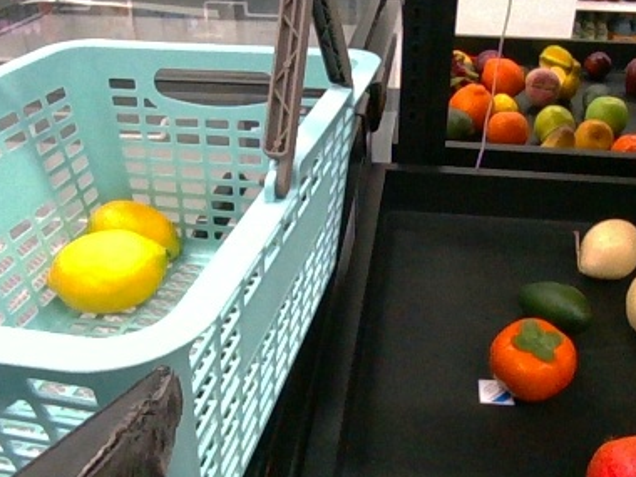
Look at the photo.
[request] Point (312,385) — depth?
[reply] 0.572 m
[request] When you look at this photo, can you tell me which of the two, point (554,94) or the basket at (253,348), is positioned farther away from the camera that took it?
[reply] Point (554,94)
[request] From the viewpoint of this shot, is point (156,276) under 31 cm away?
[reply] No
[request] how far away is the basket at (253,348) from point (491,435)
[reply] 0.374 m
